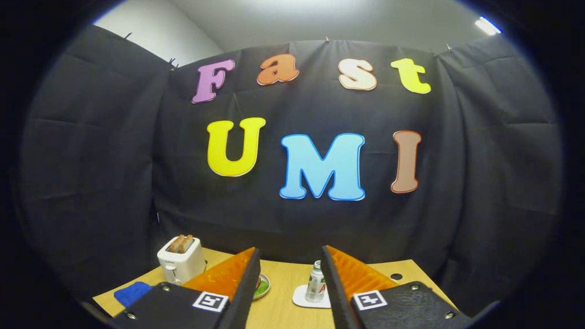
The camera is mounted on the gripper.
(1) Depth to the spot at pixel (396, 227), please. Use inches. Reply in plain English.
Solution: 26.4 in from the camera.
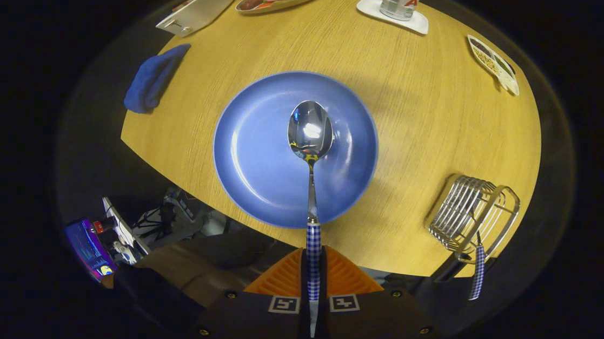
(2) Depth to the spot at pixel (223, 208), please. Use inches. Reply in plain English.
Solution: 10.2 in from the camera.
